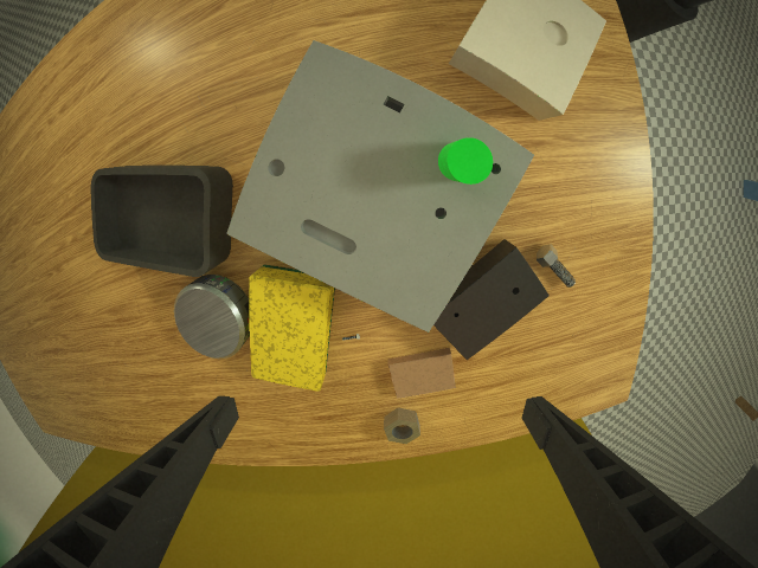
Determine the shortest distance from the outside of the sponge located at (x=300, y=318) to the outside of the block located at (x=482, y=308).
0.087 m.

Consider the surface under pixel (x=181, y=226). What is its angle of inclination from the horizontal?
0°.

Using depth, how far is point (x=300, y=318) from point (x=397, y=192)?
0.145 m.

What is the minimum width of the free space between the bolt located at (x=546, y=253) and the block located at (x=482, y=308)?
0.012 m.

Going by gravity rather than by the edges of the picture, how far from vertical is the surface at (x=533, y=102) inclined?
0°.

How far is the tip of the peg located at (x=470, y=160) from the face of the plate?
0.035 m.

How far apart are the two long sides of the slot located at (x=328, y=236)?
0.011 m.

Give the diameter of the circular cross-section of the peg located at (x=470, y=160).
0.026 m.

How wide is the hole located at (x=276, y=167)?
0.012 m.

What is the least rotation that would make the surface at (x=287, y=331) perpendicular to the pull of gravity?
0°.

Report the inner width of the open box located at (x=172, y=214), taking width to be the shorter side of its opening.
0.085 m.

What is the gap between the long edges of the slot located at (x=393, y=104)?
0.007 m.

